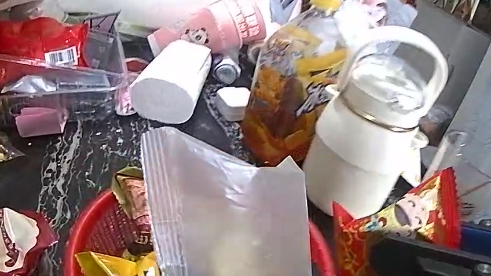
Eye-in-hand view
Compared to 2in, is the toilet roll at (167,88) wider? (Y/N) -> Y
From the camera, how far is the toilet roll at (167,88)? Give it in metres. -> 0.399m
